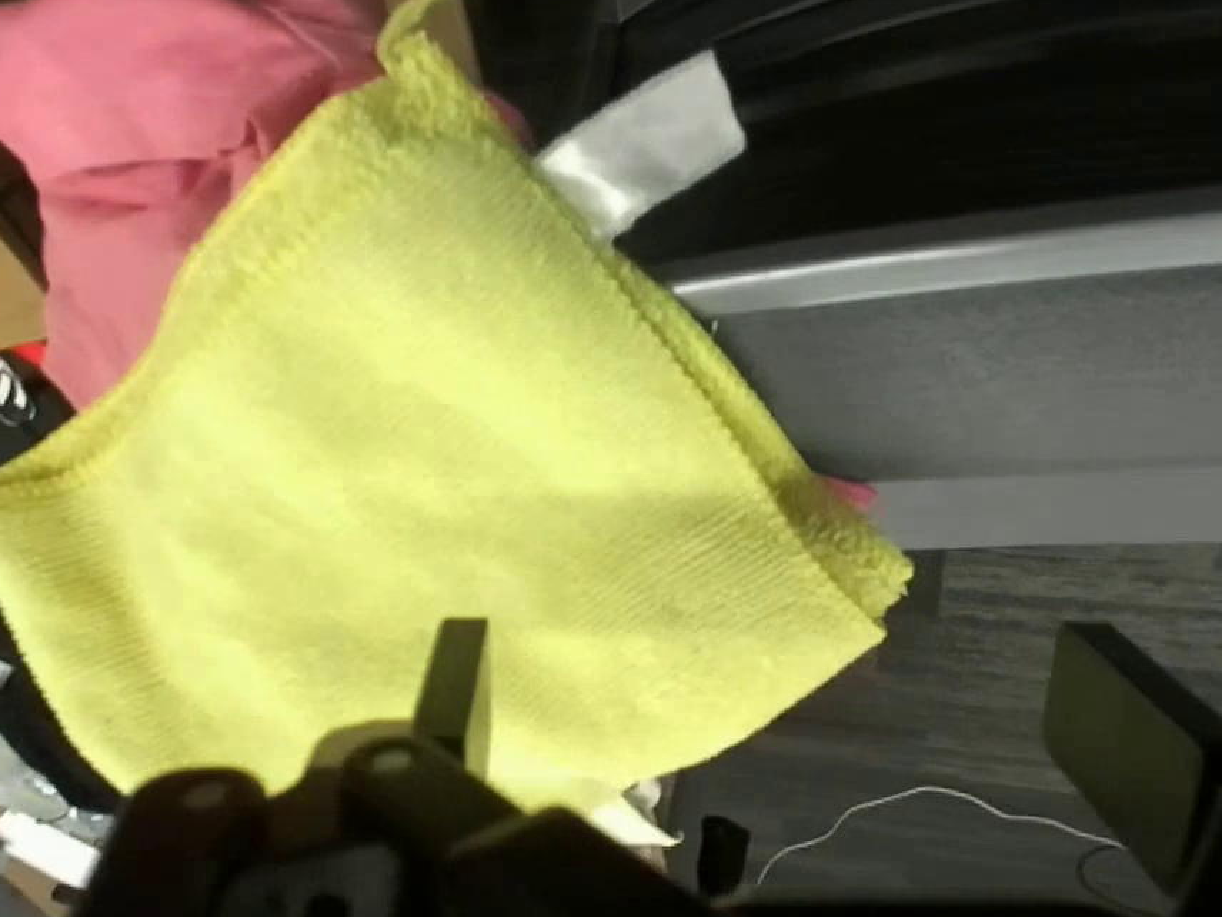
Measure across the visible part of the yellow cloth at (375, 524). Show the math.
Real size ~ 13.5 cm
Edge pixels: (167, 304), (624, 786)
Apparent size = sqrt((624 - 167)**2 + (786 - 304)**2) = 664 px
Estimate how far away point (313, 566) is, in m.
0.200
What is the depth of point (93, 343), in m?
0.252
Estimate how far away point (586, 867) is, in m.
0.090
